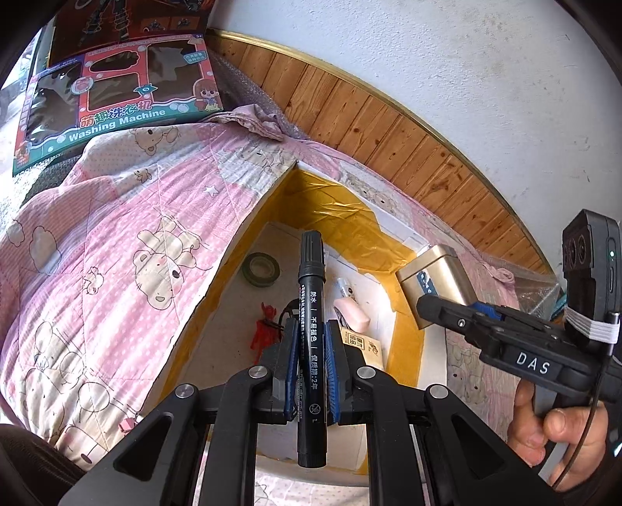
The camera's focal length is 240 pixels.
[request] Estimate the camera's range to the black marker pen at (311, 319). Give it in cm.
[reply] roughly 11.8 cm
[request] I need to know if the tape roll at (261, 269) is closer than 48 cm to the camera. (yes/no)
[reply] yes
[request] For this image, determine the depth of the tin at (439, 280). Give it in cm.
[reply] roughly 15.4 cm
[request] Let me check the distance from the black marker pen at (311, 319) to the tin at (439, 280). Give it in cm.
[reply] roughly 10.1 cm
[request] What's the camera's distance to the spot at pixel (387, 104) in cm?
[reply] roughly 49.7 cm
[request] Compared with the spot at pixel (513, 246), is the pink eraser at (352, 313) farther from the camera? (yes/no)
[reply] no
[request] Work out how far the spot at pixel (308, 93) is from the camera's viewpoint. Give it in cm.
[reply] roughly 52.0 cm
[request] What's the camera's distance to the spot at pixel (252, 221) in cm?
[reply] roughly 23.2 cm
